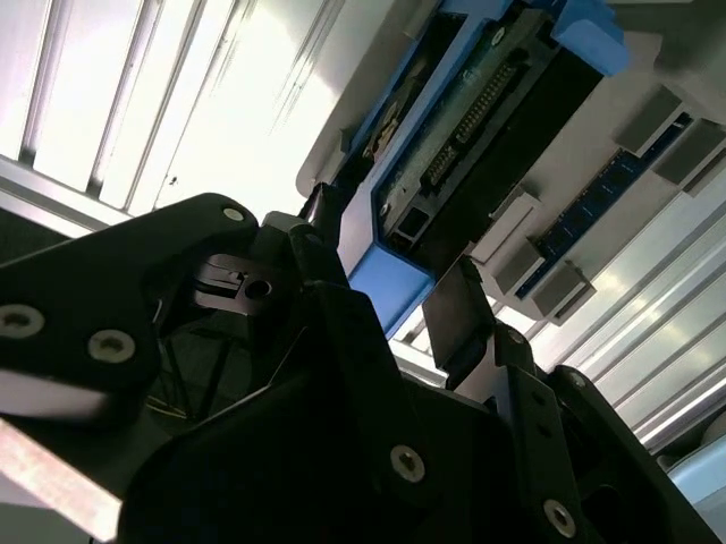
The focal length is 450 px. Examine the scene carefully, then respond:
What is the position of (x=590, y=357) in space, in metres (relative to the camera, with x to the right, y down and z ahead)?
(0.187, 0.072, 0.364)

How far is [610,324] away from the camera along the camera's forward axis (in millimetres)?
346

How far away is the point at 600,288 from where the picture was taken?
0.329 metres

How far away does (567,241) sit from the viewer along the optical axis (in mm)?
274

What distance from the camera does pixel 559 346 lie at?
1.172 feet

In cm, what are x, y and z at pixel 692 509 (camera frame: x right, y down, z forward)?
(6.4, 4.7, 8.7)

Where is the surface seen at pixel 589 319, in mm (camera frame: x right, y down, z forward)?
(175, 38, 344)

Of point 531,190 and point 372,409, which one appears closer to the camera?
point 372,409

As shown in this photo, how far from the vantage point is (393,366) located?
0.261 feet

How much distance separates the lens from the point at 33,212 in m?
0.284

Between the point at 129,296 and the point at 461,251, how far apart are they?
0.287ft

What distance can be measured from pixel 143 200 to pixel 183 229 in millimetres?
225

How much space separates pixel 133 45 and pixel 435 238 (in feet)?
0.704

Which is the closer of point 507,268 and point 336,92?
point 336,92

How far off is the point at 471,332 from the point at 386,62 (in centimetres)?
17.5

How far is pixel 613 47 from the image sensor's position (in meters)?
0.094

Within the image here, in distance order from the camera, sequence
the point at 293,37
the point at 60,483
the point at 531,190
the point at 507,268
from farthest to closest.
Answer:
the point at 507,268
the point at 531,190
the point at 293,37
the point at 60,483

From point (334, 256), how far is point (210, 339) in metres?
1.307

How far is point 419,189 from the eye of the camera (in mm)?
120

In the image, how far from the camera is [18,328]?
0.059 meters

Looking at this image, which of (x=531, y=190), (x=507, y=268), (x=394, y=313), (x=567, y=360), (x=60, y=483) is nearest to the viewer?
(x=60, y=483)

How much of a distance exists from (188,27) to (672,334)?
0.400 metres

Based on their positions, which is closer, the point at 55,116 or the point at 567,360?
the point at 55,116
